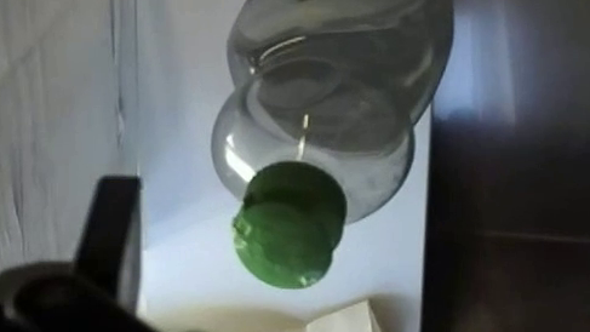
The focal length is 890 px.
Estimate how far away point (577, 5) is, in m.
0.588
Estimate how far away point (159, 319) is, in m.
0.587
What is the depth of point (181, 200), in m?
0.538
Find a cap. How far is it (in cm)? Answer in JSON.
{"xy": [287, 225], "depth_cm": 24.5}
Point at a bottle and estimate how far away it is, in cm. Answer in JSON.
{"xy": [342, 32], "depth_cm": 30.9}
